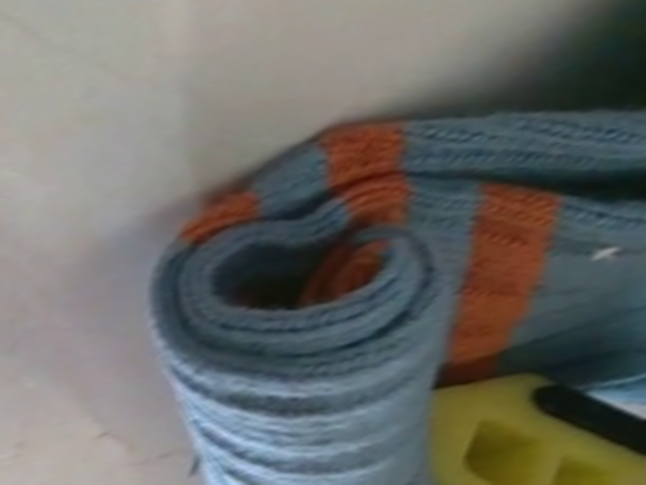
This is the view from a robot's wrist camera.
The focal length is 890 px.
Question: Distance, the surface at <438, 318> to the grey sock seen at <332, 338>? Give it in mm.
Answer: 15 millimeters

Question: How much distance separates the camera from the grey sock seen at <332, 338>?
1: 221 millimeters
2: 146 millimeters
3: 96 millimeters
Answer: 3

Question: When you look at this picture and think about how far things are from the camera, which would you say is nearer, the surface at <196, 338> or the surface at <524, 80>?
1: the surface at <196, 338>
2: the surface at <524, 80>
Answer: 1

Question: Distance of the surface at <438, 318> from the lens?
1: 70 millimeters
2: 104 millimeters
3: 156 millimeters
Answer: 2

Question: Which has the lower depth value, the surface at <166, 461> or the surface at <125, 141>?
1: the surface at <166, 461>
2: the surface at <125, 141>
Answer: 2

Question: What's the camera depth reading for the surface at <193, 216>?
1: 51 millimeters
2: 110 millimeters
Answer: 2

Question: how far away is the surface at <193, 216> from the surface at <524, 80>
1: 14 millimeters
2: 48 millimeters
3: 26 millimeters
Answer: 2

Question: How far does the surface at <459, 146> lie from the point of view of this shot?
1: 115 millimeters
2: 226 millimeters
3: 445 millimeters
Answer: 1

